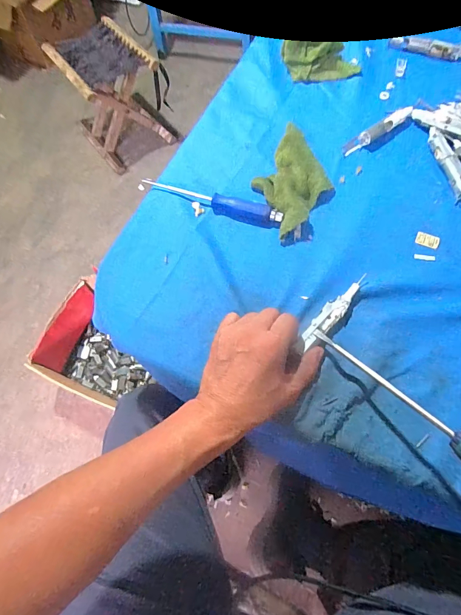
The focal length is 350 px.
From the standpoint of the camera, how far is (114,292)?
16.07 inches

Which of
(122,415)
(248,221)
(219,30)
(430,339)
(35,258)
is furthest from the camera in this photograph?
(219,30)

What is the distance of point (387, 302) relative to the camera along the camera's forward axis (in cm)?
38.7

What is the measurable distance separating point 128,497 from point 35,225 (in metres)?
1.202

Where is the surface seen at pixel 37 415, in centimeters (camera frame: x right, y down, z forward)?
(-53.5, 30.1, 98.5)

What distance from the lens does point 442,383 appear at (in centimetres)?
35.1

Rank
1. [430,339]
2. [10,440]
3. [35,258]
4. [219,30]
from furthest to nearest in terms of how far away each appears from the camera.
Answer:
1. [219,30]
2. [35,258]
3. [10,440]
4. [430,339]

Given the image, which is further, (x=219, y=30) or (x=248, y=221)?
(x=219, y=30)

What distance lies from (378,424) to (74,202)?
1.262 m

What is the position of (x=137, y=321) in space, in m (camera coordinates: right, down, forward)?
(-0.104, 0.015, 0.397)

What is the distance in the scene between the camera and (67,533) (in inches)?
9.81

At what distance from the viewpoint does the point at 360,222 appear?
438 mm

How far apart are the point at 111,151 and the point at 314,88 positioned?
1012mm

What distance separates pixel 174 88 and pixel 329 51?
48.18 inches

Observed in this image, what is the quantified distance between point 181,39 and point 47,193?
95.8 cm

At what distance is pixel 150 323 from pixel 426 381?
292 millimetres

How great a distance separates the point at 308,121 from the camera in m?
0.519

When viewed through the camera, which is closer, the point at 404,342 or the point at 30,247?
the point at 404,342

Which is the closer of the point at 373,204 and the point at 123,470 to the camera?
the point at 123,470

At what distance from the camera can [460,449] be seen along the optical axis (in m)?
0.255

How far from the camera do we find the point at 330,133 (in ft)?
1.664

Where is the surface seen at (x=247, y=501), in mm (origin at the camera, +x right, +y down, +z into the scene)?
(43, 478, 875)

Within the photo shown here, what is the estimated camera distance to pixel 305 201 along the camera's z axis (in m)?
0.435
